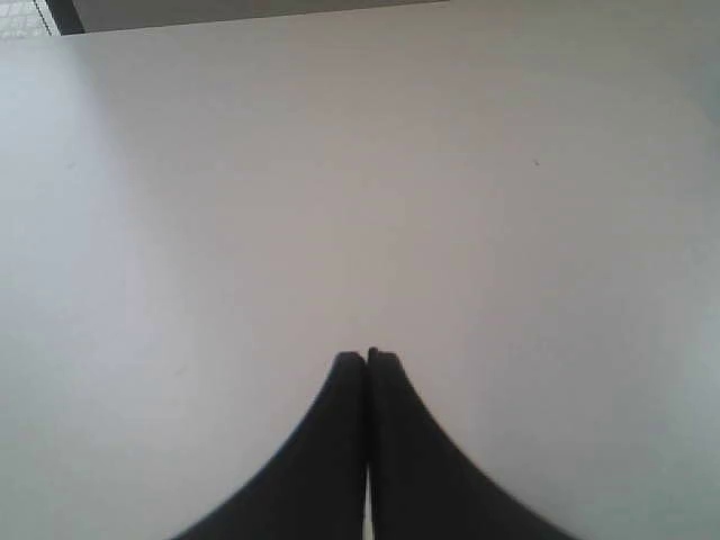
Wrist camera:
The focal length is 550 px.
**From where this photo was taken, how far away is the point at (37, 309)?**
Measured from the camera, the point at (37, 309) is 32.6cm away.

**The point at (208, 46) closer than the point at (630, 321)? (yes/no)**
no

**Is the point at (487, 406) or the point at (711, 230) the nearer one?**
Between the point at (711, 230) and the point at (487, 406), the nearer to the camera turns out to be the point at (487, 406).

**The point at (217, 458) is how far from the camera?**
Looking through the camera, the point at (217, 458) is about 24.8cm away.

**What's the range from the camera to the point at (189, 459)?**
The point at (189, 459) appears at a camera distance of 24.8cm.

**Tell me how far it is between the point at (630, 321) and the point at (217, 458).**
The distance of the point at (630, 321) from the point at (217, 458) is about 21.3cm.

